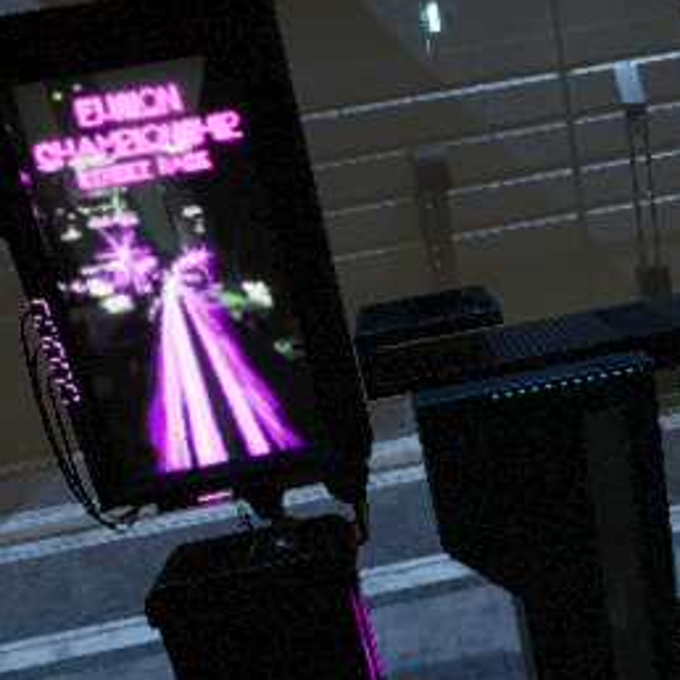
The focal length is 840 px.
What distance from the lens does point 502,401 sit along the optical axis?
528 centimetres

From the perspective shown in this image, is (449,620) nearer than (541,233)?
Yes

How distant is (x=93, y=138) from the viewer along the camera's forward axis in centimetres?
597

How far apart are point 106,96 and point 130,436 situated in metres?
2.25

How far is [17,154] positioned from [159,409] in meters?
1.83

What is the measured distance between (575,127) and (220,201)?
13.5 metres

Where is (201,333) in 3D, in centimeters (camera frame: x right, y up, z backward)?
(-89, 1, -619)

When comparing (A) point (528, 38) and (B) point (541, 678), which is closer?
(B) point (541, 678)

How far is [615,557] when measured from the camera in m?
5.50

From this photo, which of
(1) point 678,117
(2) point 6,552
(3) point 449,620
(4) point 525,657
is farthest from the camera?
(1) point 678,117

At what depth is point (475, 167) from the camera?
58.8 feet

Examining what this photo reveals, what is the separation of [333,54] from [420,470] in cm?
890

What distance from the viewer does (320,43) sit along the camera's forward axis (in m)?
17.9

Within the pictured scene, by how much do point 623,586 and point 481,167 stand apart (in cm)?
1351

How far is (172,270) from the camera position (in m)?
6.11

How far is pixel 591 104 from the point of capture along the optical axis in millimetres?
17507

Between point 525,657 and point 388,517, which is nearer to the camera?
point 525,657

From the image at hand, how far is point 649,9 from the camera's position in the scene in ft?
56.7

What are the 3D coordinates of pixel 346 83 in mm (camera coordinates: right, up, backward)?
(322, 5069, -18010)

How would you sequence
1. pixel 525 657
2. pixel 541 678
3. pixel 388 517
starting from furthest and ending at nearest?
pixel 388 517 > pixel 525 657 > pixel 541 678

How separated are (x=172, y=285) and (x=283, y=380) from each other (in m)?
0.96

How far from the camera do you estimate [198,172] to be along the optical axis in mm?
5968

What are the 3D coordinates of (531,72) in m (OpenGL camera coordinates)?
(4.10, 5.51, -17.90)
